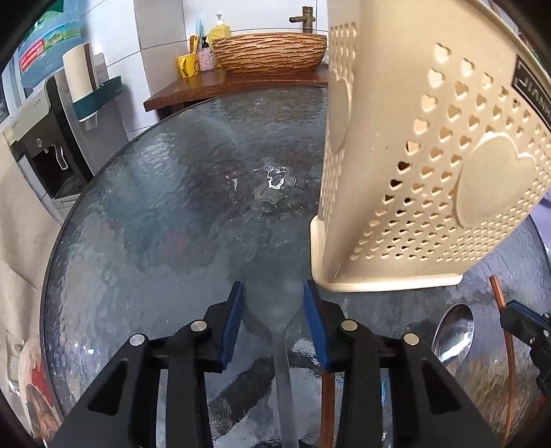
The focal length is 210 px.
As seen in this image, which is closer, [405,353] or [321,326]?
[405,353]

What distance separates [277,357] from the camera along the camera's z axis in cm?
10.6

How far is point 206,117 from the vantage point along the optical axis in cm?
31.0

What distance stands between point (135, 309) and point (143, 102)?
737 millimetres

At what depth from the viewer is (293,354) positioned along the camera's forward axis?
107mm

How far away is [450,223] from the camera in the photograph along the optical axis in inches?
2.69

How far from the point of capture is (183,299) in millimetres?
128

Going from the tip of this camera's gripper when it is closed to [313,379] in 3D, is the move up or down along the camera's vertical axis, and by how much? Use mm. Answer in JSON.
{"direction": "down", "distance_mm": 49}

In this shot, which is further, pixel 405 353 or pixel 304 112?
pixel 304 112

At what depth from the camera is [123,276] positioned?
0.447 feet

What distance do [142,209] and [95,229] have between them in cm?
6.7

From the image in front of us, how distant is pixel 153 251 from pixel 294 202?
0.125m

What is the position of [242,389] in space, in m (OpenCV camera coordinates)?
(-0.019, 0.089, 0.094)

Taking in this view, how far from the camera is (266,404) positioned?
0.290 feet

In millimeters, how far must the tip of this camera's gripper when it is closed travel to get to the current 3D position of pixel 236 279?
26

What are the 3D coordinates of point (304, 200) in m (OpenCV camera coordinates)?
(0.025, -0.027, 0.180)

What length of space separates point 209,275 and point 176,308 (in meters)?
0.033

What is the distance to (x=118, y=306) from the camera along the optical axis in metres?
0.121

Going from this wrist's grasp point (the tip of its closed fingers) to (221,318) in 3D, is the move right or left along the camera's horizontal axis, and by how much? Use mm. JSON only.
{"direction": "left", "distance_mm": 23}

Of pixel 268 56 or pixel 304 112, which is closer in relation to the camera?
pixel 304 112

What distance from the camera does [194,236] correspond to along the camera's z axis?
15.9cm

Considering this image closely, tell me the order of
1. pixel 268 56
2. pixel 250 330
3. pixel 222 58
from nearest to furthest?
pixel 250 330 < pixel 268 56 < pixel 222 58

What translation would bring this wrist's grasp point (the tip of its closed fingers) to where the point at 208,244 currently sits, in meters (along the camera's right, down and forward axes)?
(-0.050, -0.025, 0.024)

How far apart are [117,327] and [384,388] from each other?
0.185 m

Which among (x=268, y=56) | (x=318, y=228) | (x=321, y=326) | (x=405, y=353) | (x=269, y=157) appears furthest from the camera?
(x=268, y=56)

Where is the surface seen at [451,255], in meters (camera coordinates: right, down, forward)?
(0.104, 0.014, 0.092)

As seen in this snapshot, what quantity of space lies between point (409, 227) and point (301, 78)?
0.578 meters
